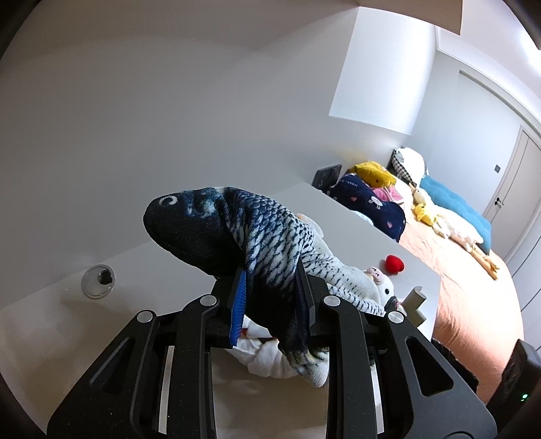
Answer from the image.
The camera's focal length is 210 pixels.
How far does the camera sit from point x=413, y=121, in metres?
Close to 2.03 metres.
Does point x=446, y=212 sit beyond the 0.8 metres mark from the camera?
Yes.
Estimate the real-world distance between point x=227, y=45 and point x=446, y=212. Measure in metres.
Around 1.84 metres, point to point.
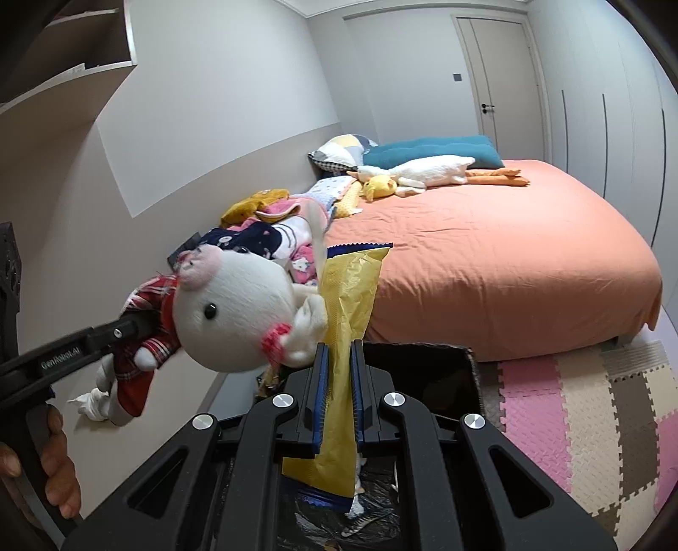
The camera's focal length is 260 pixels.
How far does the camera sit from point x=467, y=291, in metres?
Close to 0.79 metres.
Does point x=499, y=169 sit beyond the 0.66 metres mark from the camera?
Yes.
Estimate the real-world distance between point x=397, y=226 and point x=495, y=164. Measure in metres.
Around 1.06 metres, point to point.
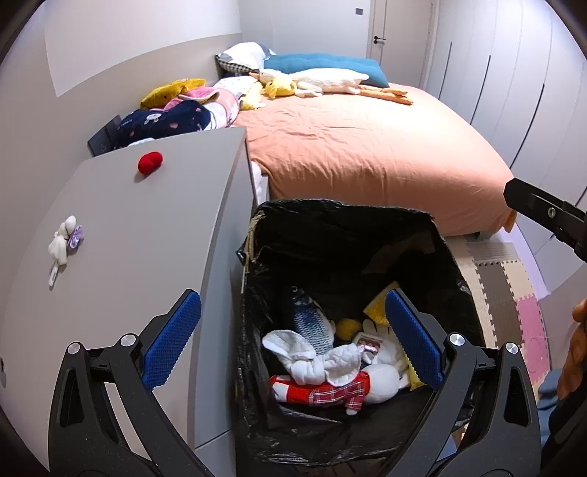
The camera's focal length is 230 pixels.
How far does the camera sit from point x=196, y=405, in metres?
Close to 0.14 metres.
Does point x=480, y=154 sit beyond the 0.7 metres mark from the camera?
Yes.
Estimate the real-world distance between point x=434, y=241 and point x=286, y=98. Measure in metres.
Around 1.29 metres, point to point.
